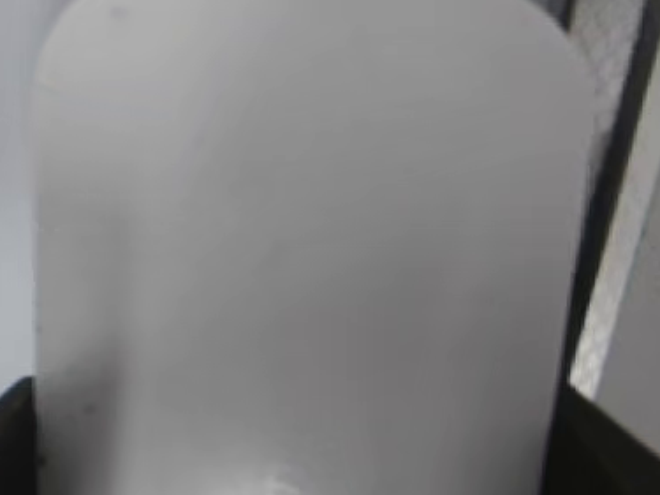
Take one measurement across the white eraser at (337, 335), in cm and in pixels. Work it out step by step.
Real size ≈ 5.9 cm
Edges: (37, 329), (561, 341)
Apparent size = √((561 - 37)² + (341 - 329)²) = 524 px
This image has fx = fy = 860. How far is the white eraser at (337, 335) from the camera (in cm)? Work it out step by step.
Depth = focal length · real size / apparent size = 860 · 5.9 / 524 = 9.7 cm
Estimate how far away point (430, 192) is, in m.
0.093
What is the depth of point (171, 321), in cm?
9.8
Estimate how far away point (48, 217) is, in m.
0.096
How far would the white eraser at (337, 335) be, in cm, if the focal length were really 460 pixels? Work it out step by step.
Depth = focal length · real size / apparent size = 460 · 5.9 / 524 = 5.2 cm
